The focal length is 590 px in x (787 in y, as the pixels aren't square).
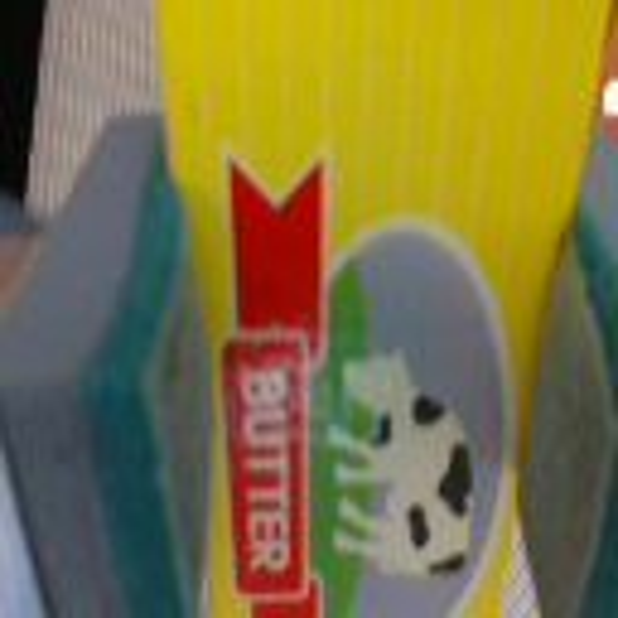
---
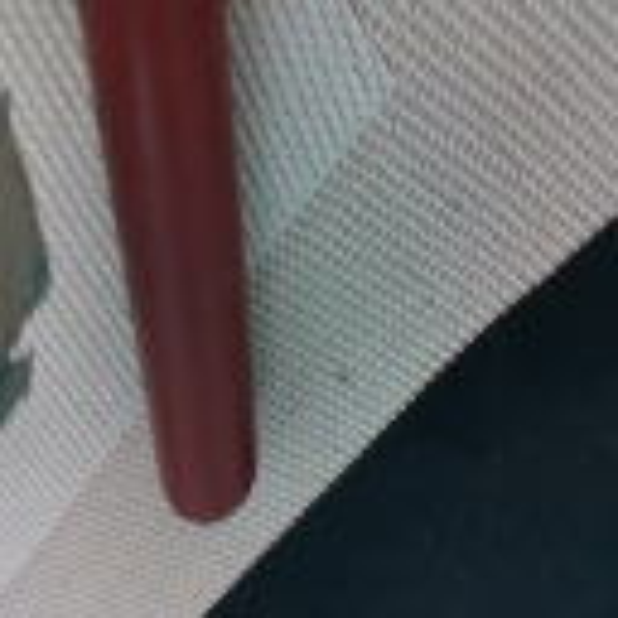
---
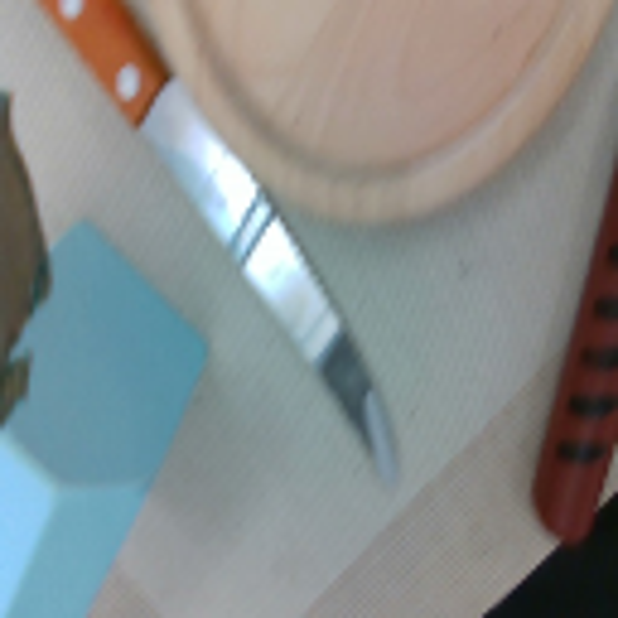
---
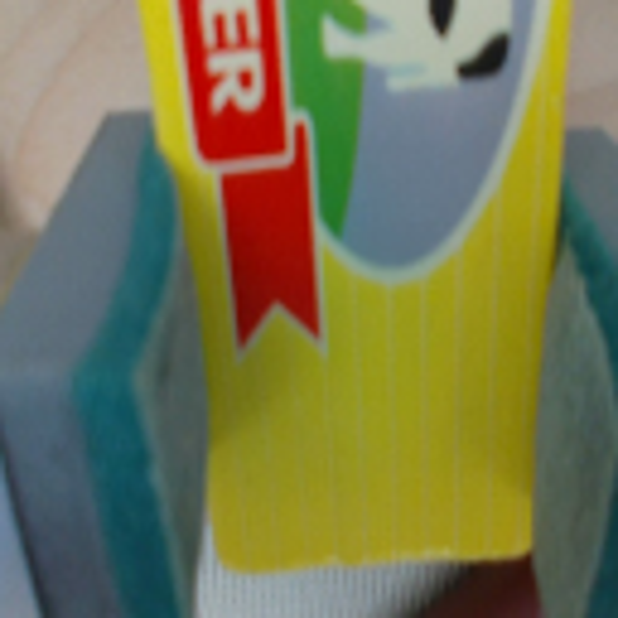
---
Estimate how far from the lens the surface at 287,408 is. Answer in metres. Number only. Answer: 0.078
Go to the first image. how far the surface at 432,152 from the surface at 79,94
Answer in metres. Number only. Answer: 0.120
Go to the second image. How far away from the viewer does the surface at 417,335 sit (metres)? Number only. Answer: 0.119
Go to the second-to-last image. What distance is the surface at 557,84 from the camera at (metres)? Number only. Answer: 0.153
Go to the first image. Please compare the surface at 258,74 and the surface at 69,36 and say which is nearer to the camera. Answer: surface at 258,74
